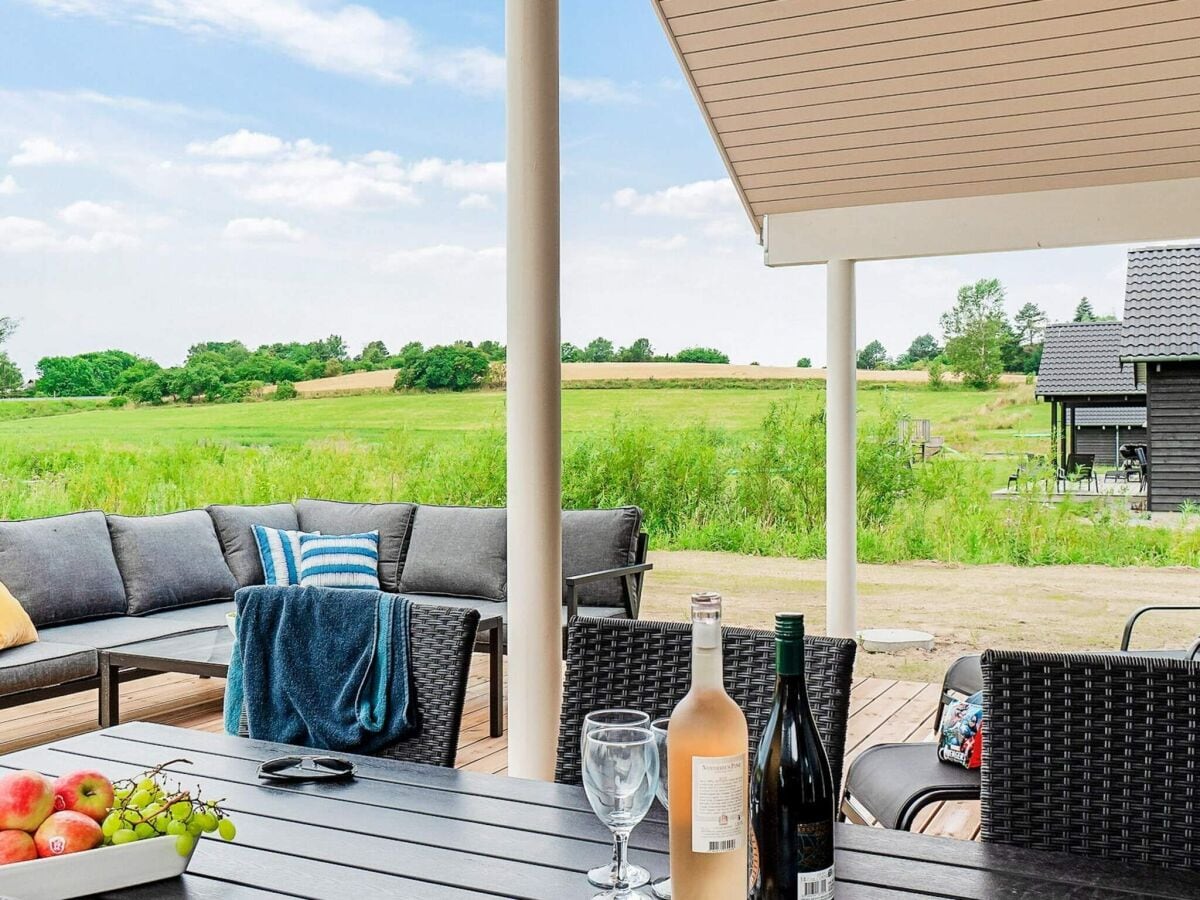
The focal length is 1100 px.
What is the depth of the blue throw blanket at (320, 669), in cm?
197.0
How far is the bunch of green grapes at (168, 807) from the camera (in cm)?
114.2
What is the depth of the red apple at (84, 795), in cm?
112.8
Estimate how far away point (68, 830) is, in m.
1.104
